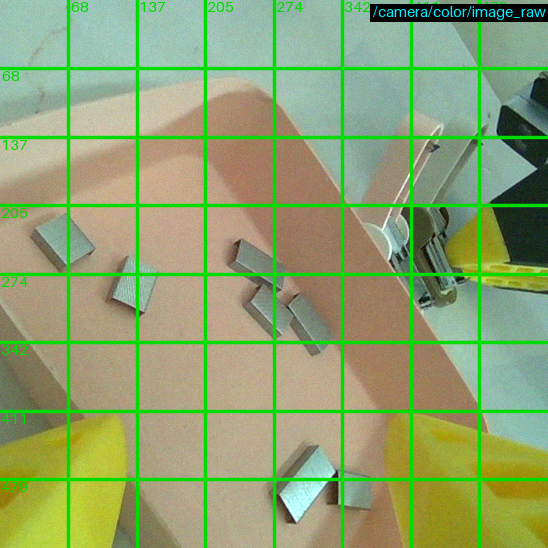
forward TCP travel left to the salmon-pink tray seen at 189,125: 4.7 in.
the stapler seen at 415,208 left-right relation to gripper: Right.
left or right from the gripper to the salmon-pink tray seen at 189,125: Left.
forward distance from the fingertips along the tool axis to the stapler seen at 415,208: 7.8 in.
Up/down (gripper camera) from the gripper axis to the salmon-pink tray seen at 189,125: Up.
